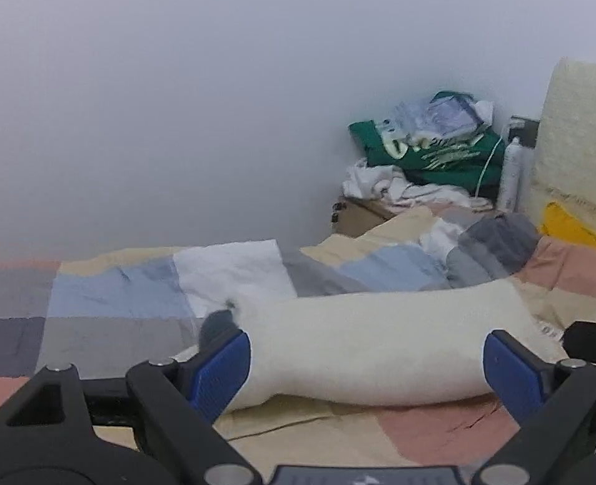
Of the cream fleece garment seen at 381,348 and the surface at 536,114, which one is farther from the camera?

the surface at 536,114

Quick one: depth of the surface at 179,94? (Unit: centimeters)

119.8 centimeters

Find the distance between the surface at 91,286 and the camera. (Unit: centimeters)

81.2 centimeters

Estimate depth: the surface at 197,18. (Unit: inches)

45.0 inches

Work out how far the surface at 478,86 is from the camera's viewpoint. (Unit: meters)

1.453 meters

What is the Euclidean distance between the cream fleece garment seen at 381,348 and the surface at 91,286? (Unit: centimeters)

57.6 centimeters

